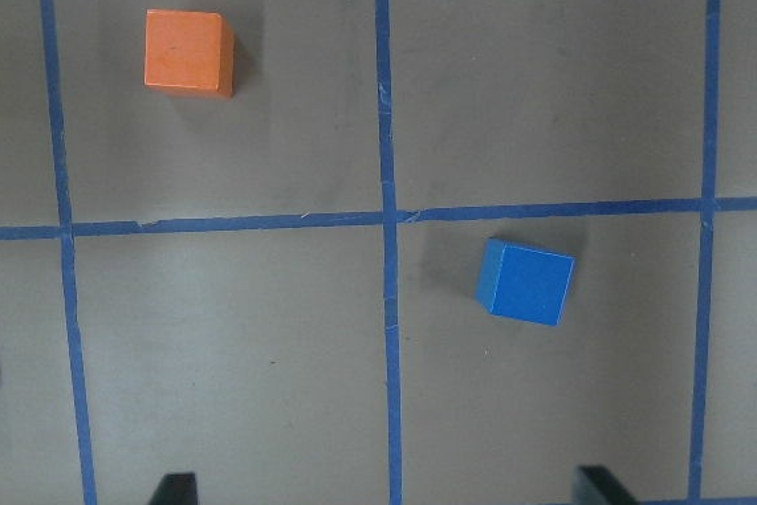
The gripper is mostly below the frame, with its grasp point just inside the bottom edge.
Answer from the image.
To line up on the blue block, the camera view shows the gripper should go up.
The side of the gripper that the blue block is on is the right.
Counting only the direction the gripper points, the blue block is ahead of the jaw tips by 261 millimetres.
